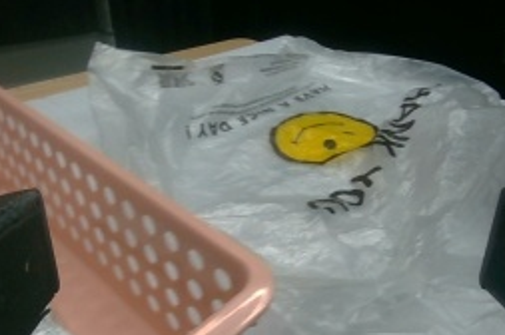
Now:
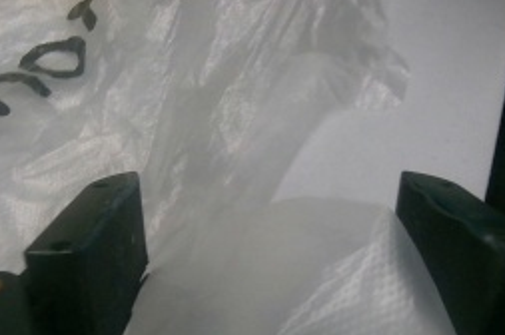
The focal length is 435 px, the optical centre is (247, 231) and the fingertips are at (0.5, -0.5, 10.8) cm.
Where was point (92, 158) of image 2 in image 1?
[372, 237]
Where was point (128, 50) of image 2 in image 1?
[388, 197]
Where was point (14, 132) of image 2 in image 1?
[336, 221]
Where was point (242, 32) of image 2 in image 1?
[453, 195]
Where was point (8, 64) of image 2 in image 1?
[325, 196]
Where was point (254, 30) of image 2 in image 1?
[457, 197]
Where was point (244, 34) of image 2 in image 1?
[454, 196]
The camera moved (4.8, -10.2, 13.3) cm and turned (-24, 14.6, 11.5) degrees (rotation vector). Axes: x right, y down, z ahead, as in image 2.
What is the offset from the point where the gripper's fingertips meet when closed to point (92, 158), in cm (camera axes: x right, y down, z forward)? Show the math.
Same point in image 1: (372, 237)
Lens distortion: small
Without the rotation = (372, 237) rotated by (24, -14.6, -11.5) degrees = (243, 32)
Disparity in x = 243 - 92 = 151 px
Pixels from centre = 243 - 247 = -4 px
Depth = (focal length * move right - pixels from centre * move ahead) / disparity = (435 * 4.8 - (-4) * 13.3) / 151 = (2088 - (-53.2)) / 151 = 2141.2 / 151 = 14.2 cm
Right of the camera = (x - centre x) * depth / focal length = (92 - 247) * 14.2 / 435 = -5.1 cm
Down from the camera = (y - centre y) * depth / focal length = (158 - 231) * 14.2 / 435 = -2.4 cm
From the fingertips = (right, down, depth) - fingertips = (-5.1, -2.4, 14.2) - (0.5, -0.5, 10.8) = (-5.6, -1.9, 3.4) cm
Would the fingertips close on that exact spot? no
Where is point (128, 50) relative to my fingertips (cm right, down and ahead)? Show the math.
Same point in image 1: (388, 197)
Lens distortion: small
Without the rotation = (388, 197) rotated by (24, -14.6, -11.5) degrees = (253, -18)
Disparity in x = 253 - 128 = 125 px
Pixels from centre = 253 - 247 = 6 px
Depth = (focal length * move right - pixels from centre * move ahead) / disparity = (435 * 4.8 - 6 * 13.3) / 125 = (2088 - 79.8) / 125 = 2008.2 / 125 = 16.1 cm
Right of the camera = (x - centre x) * depth / focal length = (128 - 247) * 16.1 / 435 = -4.4 cm
Down from the camera = (y - centre y) * depth / focal length = (50 - 231) * 16.1 / 435 = -6.7 cm
From the fingertips = (right, down, depth) - fingertips = (-4.4, -6.7, 16.1) - (0.5, -0.5, 10.8) = (-4.9, -6.2, 5.3) cm
Would the fingertips close on that exact spot? no
